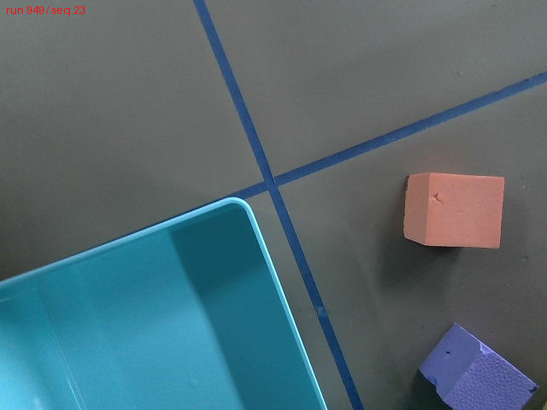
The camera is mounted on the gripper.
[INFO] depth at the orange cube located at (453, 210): 0.328 m
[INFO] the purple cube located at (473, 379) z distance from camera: 0.337 m
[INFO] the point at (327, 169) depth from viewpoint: 0.384 m
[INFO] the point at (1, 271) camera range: 0.386 m
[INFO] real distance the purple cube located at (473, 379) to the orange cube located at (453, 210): 0.147 m
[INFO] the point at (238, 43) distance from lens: 0.376 m
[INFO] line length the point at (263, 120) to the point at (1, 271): 0.294 m
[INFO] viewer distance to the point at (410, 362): 0.395 m
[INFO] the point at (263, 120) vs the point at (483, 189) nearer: the point at (483, 189)
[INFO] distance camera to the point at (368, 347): 0.394 m
